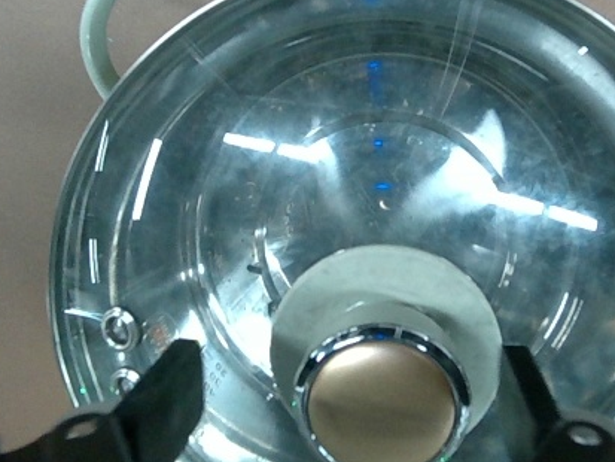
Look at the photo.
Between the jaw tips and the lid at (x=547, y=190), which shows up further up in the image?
the lid at (x=547, y=190)
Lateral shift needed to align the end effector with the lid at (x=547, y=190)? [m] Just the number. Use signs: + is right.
+0.071
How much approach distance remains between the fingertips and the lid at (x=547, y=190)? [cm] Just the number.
5.9
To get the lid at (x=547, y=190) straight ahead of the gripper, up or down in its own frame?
up
